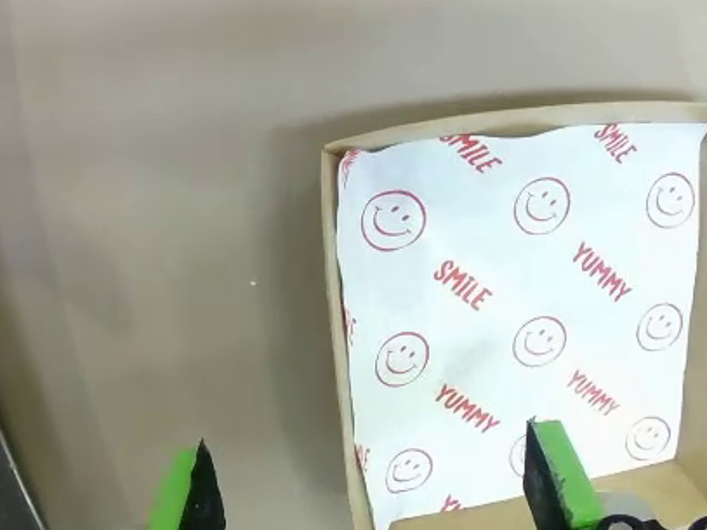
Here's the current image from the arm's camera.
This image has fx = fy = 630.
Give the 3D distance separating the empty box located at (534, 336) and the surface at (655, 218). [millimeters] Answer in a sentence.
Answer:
The Euclidean distance from the empty box located at (534, 336) to the surface at (655, 218) measures 55 mm.
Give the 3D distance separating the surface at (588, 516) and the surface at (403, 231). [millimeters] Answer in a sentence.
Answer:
The Euclidean distance from the surface at (588, 516) to the surface at (403, 231) measures 97 mm.
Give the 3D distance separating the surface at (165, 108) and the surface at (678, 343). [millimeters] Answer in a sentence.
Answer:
The Euclidean distance from the surface at (165, 108) to the surface at (678, 343) measures 184 mm.
